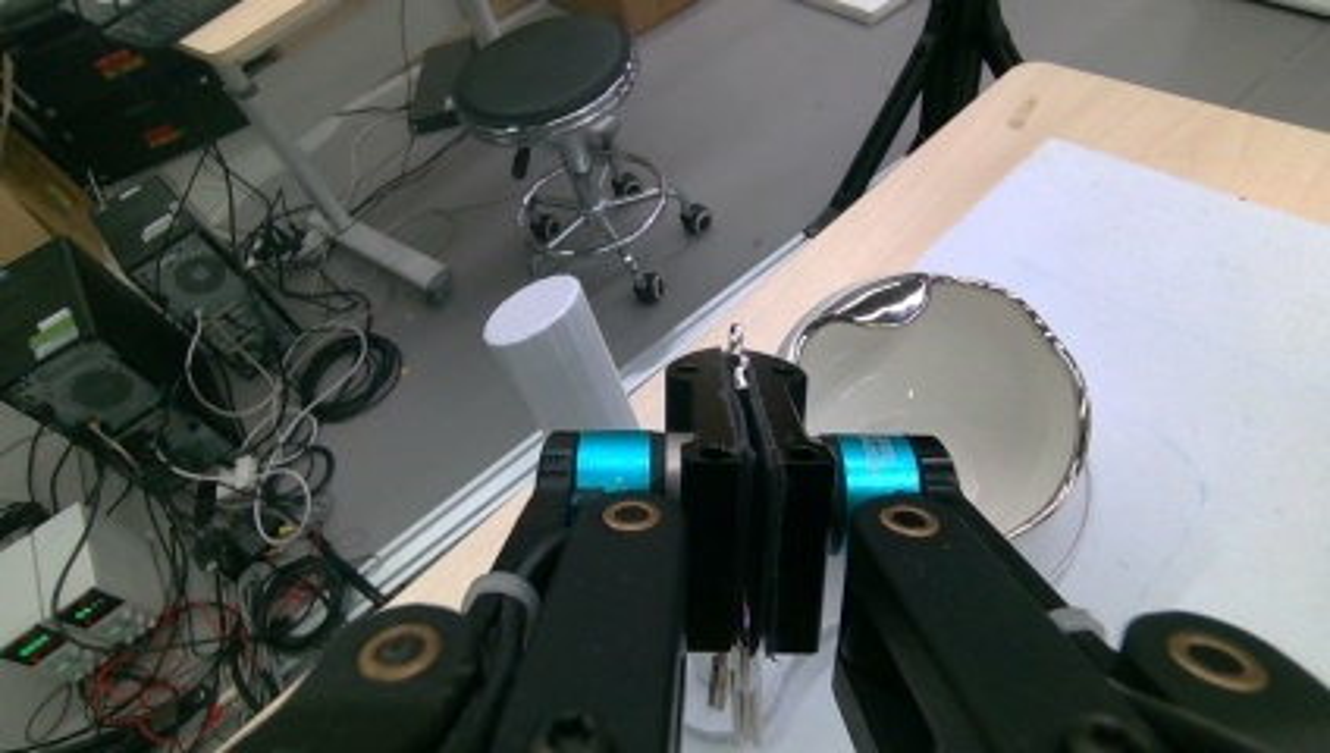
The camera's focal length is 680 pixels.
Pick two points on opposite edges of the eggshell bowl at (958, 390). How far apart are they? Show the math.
Actual size ≈ 12.6 cm
Edges: (819, 305), (1086, 471)
Apparent size = √((1086 − 819)² + (471 − 305)²) = 314 px
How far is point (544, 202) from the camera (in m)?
1.45
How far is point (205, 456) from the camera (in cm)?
130.8
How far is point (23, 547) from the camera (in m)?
1.12
